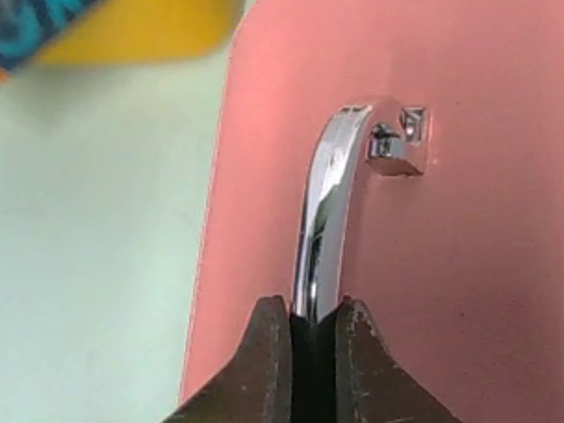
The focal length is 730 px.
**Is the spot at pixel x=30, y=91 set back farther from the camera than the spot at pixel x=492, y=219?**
yep

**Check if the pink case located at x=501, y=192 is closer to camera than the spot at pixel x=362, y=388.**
nope

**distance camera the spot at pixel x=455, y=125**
6.8 inches

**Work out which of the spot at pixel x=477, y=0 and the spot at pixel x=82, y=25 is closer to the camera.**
the spot at pixel x=477, y=0

